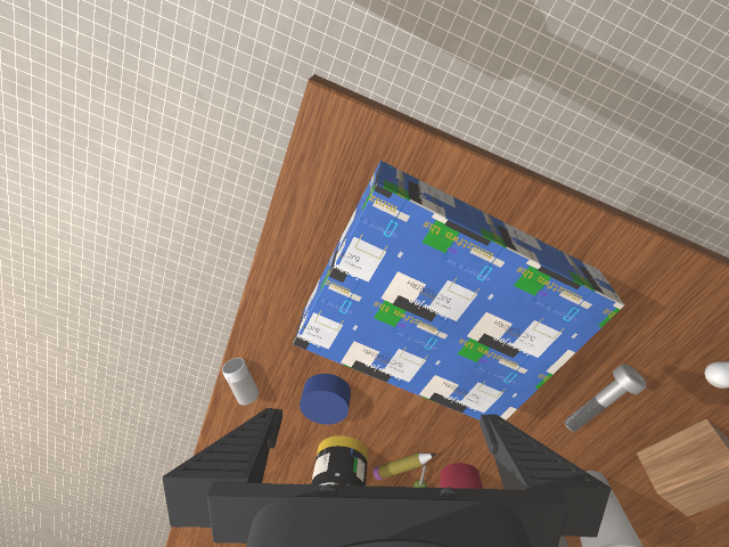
The camera sees the cup @ (612, 524) at a depth of 50 centimeters.
Taking depth into account, the marker @ (401, 465) and the battery @ (240, 381) are 24 centimeters apart.
Point (81, 472) and the bolt @ (607, 396) are 231 centimeters apart.
For the battery @ (240, 381) versus point (46, 349), closer to the camera is the battery @ (240, 381).
Measured point to point, the cap @ (325, 399) and the block @ (690, 467) are 41 centimeters apart.
The straight-line distance between the box @ (450, 300) and the cup @ (612, 524) is 36 centimeters.
